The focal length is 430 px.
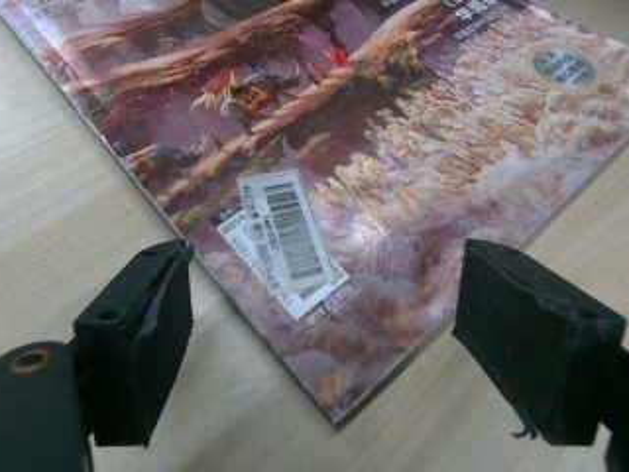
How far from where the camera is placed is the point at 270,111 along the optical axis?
14.7cm

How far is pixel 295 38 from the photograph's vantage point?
0.549 feet

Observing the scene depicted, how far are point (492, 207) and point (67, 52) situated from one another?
0.160 m

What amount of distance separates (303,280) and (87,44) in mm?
123

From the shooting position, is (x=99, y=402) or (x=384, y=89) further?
(x=384, y=89)

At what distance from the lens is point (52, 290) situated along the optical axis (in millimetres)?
114

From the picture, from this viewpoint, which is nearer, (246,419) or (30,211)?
(246,419)

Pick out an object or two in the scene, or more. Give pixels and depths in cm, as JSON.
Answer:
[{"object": "magazine", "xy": [366, 148], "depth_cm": 14.3}]

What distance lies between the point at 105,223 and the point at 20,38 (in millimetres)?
95

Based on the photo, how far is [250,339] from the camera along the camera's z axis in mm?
114

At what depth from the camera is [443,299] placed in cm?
11.8

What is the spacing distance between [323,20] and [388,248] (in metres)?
0.106

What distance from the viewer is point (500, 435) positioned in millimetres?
109

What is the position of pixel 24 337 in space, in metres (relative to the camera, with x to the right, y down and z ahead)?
(-0.076, 0.027, 0.108)

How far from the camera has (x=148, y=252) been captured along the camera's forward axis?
87mm

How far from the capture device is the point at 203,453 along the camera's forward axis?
10.0cm

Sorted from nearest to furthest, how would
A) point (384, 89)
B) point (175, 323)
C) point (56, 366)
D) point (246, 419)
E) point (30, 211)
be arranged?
point (56, 366), point (175, 323), point (246, 419), point (30, 211), point (384, 89)

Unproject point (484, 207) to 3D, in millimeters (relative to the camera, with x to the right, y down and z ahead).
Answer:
(53, -9, 136)
